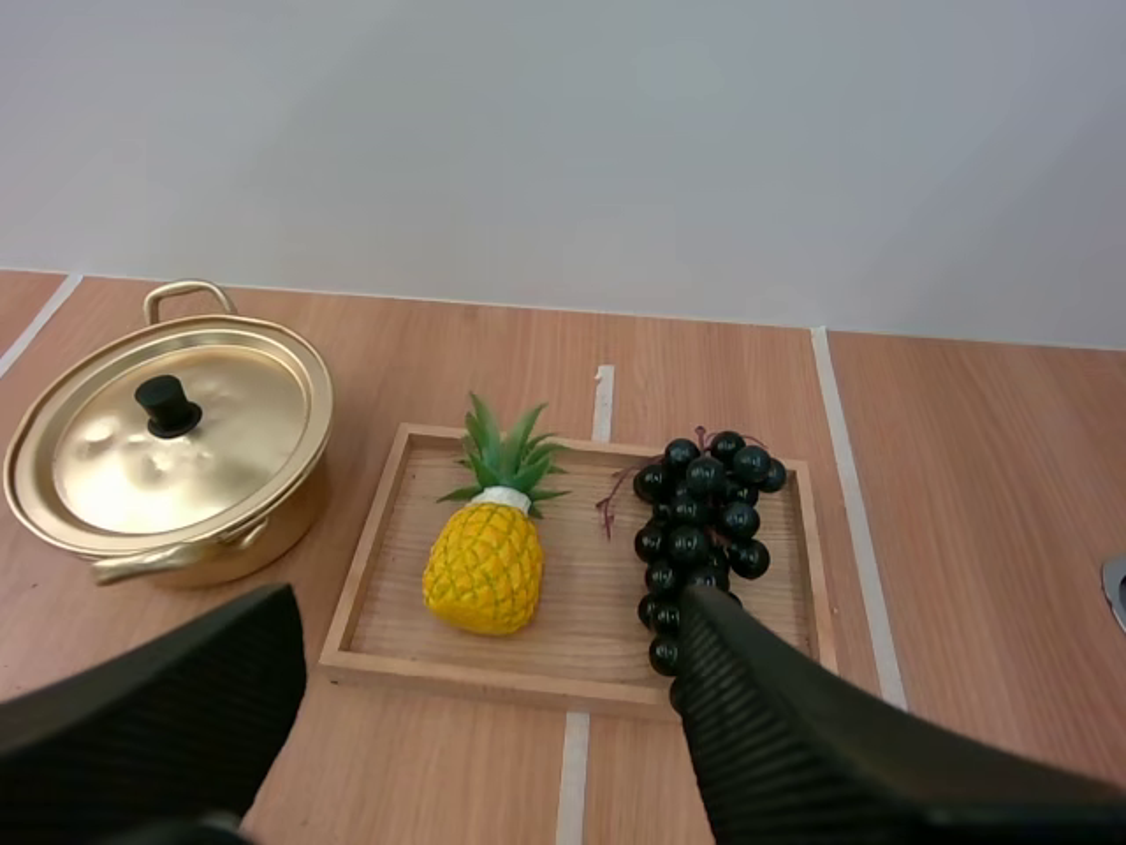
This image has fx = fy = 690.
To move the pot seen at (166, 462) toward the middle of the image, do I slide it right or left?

Right.

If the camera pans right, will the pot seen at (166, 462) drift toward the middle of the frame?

No.

